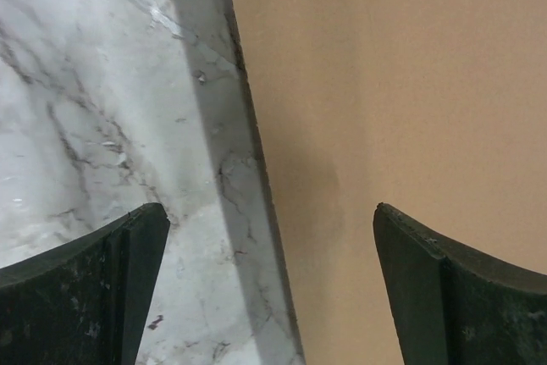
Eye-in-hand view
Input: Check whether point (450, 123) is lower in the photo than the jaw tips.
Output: No.
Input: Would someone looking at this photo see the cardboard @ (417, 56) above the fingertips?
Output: Yes.
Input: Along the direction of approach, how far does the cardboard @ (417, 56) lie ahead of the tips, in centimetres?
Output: The cardboard @ (417, 56): 7.0 centimetres.
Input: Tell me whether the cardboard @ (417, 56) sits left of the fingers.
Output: no
